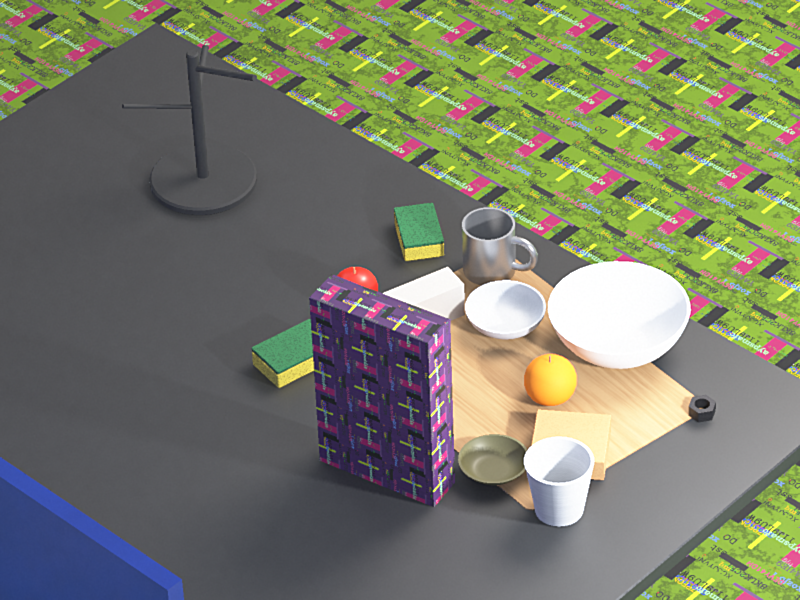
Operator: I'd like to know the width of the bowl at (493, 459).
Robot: 0.3 feet
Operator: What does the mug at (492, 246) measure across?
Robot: 0.3 feet
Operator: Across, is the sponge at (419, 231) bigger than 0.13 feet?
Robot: yes
